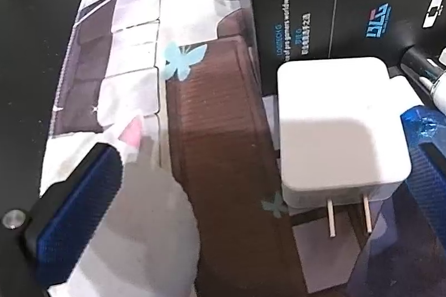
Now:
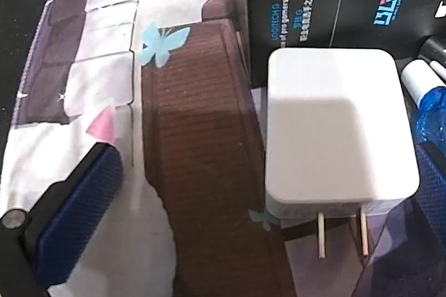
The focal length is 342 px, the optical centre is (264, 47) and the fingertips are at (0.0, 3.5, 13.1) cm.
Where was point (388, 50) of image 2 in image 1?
[381, 58]
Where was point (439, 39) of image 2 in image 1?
[418, 48]
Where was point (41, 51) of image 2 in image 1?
[72, 69]
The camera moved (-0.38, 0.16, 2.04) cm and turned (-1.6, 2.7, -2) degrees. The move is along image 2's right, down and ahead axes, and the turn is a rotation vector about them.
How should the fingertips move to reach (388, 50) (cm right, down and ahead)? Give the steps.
Match in image 1: (381, 58)
Lens distortion: small
Without the rotation = (381, 58) rotated by (1.6, -2.7, 2) degrees = (363, 52)
Shift in x = 363 - 388 = -25 px
Pixels from centre = 363 - 264 = 99 px
Depth = (focal length · move right - pixels from centre · move ahead) / shift = (342 · (-0.38) - 99 · 2.04) / (-25) = (-129.96 - 201.96) / (-25) = -331.92 / (-25) = 13.3 cm
Right of the camera ≈ 5.1 cm
Down from the camera ≈ 0.1 cm
From the fingertips = (right, down, depth) - fingertips = (5.1, 0.1, 13.3) - (0.0, 3.5, 13.1) = (5.1, -3.4, 0.2) cm
Between the fingers? no
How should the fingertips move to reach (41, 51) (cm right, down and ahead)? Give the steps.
Match in image 1: (72, 69)
Lens distortion: too large to triangulate
Depth by eye ≈ 14.8 cm
Right of the camera ≈ -11.4 cm
Down from the camera ≈ 0.2 cm
From the fingertips = (right, down, depth) - fingertips = (-11.4, 0.2, 14.8) - (0.0, 3.5, 13.1) = (-11.4, -3.3, 1.7) cm
Between the fingers? no
